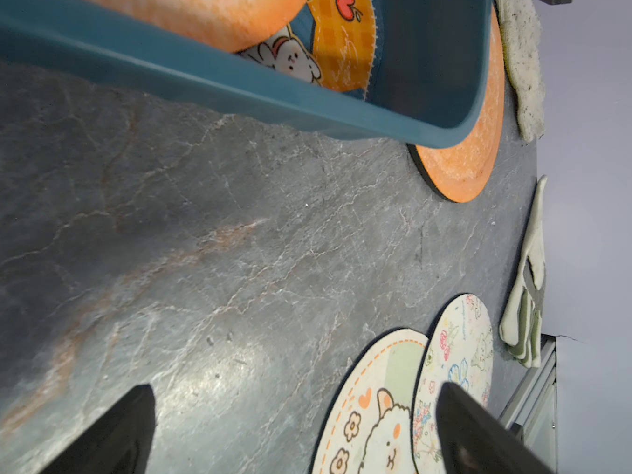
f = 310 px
**Question:** Is pixel 27,243 more remote from the camera than pixel 298,414?
**Answer:** No.

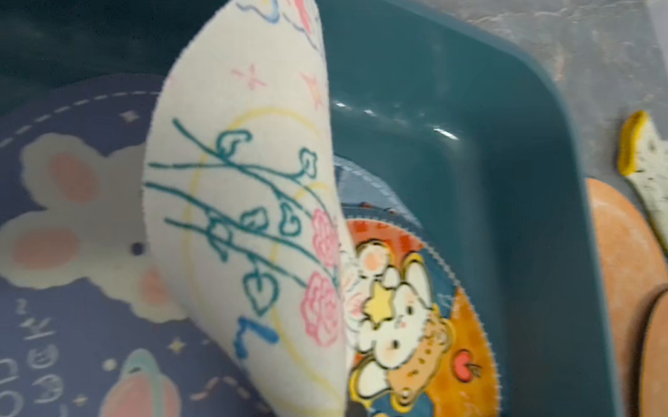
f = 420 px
**Question:** Is pixel 365,208 more remote from the camera than pixel 132,225?
**Answer:** Yes.

